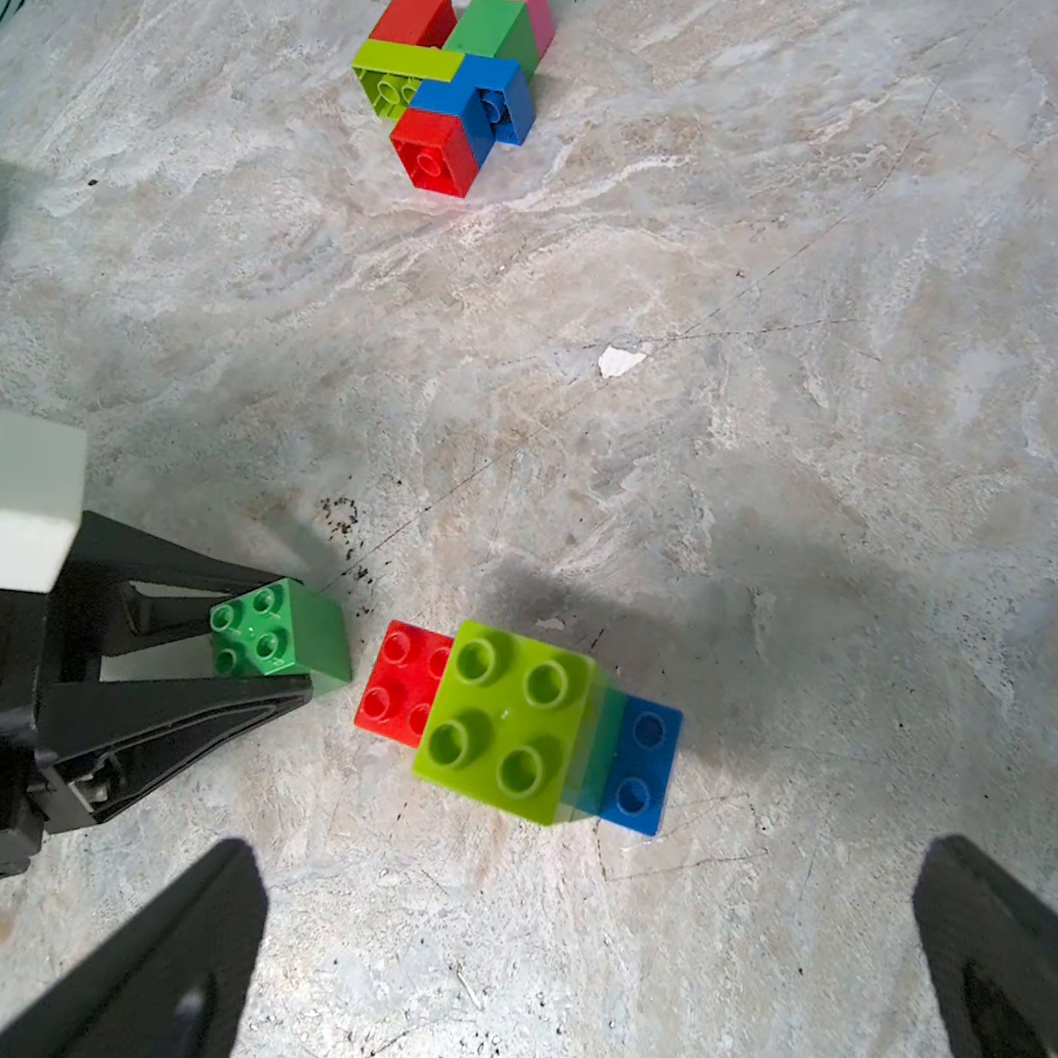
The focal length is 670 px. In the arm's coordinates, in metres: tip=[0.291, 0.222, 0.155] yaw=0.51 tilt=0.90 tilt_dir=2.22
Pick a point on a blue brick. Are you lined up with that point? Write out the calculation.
Blue brick: at (641, 763)
Going straight down, the gripper lands at: (651, 842)
Gap right in the image ≈ 0.002 m
Gap up in the image ≈ 0.020 m
Image right, in the arm's axes = (cos(yaw), sin(yaw)) = (cos(0.51), sin(0.51)) = (0.873, 0.488)
Image up, in the arm's axes = (-sin(yaw), cos(yaw)) = (-0.488, 0.873)
Move = gap right · image right + gap up · image up = 0.002 · (0.873, 0.488) + 0.020 · (-0.488, 0.873) = (-0.008, 0.018) m
Goal = tip + move = (0.291, 0.222) + (-0.008, 0.018) = (0.283, 0.240) m
Distance to move = √((-0.008)² + 0.018²) = 0.01970 m
Lined up (within 0.02 m)? 0.01970 < 0.02, so yes
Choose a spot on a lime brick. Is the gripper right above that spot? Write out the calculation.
Lime brick: at (510, 720)
Going straight down, the gripper lands at: (651, 842)
Gap right in the image ≈ -0.021 m
Gap up in the image ≈ 0.024 m
Image right, in the arm's axes = (cos(yaw), sin(yaw)) = (cos(0.51), sin(0.51)) = (0.873, 0.488)
Image up, in the arm's axes = (-sin(yaw), cos(yaw)) = (-0.488, 0.873)
Move = gap right · image right + gap up · image up = -0.021 · (0.873, 0.488) + 0.024 · (-0.488, 0.873) = (-0.030, 0.011) m
Goal = tip + move = (0.291, 0.222) + (-0.030, 0.011) = (0.261, 0.233) m
Distance to move = √((-0.030)² + 0.011²) = 0.032 m
Lined up (within 0.02 m)? 0.032 ≥ 0.02, so no
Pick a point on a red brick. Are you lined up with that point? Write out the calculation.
Red brick: at (402, 680)
Going straight down, the gripper lands at: (651, 842)
Gap right in the image ≈ -0.071 m
Gap up in the image ≈ 0.042 m
Image right, in the arm's axes = (cos(yaw), sin(yaw)) = (cos(0.51), sin(0.51)) = (0.873, 0.488)
Image up, in the arm's axes = (-sin(yaw), cos(yaw)) = (-0.488, 0.873)
Move = gap right · image right + gap up · image up = -0.071 · (0.873, 0.488) + 0.042 · (-0.488, 0.873) = (-0.082, 0.002) m
Goal = tip + move = (0.291, 0.222) + (-0.082, 0.002) = (0.209, 0.224) m
Distance to move = √((-0.082)² + 0.002²) = 0.082 m
Lined up (within 0.02 m)? 0.082 ≥ 0.02, so no
